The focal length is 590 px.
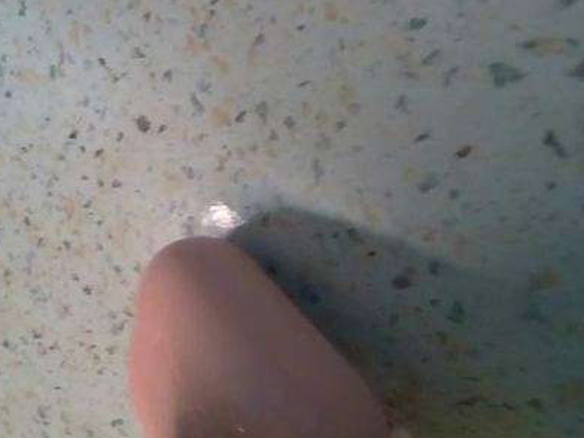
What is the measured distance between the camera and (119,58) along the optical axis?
0.400 feet

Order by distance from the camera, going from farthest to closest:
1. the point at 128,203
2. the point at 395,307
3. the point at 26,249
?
1. the point at 26,249
2. the point at 128,203
3. the point at 395,307

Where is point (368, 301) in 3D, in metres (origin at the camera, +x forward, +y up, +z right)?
(0.101, -0.014, 0.013)

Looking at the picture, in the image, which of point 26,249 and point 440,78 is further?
point 26,249

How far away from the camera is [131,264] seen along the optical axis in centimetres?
13.1

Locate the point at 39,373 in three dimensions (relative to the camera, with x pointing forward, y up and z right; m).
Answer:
(0.160, -0.044, -0.073)

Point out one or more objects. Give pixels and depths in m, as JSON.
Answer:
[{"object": "case", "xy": [249, 407], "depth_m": 0.075}]

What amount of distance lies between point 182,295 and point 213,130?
1.42 inches

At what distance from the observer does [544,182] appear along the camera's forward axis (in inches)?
3.32

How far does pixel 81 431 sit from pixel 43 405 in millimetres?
16

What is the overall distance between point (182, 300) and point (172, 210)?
3.5cm

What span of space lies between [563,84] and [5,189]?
13.4 cm

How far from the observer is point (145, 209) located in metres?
0.13

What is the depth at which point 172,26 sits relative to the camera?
0.11 meters

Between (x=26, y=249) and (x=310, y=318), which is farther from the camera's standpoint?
(x=26, y=249)

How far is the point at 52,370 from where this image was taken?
15.6cm

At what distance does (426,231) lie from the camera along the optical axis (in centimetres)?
9.4

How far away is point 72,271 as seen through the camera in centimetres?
14.3
